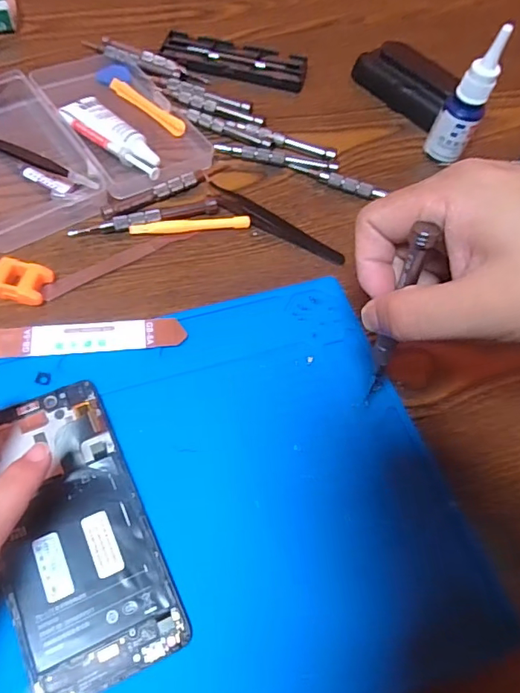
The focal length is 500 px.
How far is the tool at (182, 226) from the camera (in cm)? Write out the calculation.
Opposite edges: (128, 230), (250, 221)
Real size across the line of sight ≈ 8.7 cm
Size in the image = sqrt((250 - 128)^2 + (230 - 221)^2) = 122 px
Distance from the camera = focal length * real size / size in the image = 500 * 8.7 / 122 = 35.7 cm
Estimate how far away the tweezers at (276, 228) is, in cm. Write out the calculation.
Opposite edges: (208, 183), (343, 263)
Real size across the line of sight ≈ 11.1 cm
Size in the image = sqrt((343 - 208)^2 + (263 - 183)^2) = 157 px
Distance from the camera = focal length * real size / size in the image = 500 * 11.1 / 157 = 35.4 cm
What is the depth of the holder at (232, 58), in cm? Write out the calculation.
Opposite edges: (160, 46), (306, 75)
Real size across the line of sight ≈ 13.1 cm
Size in the image = sqrt((306 - 160)^2 + (75 - 46)^2) = 149 px
Distance from the camera = focal length * real size / size in the image = 500 * 13.1 / 149 = 44.0 cm
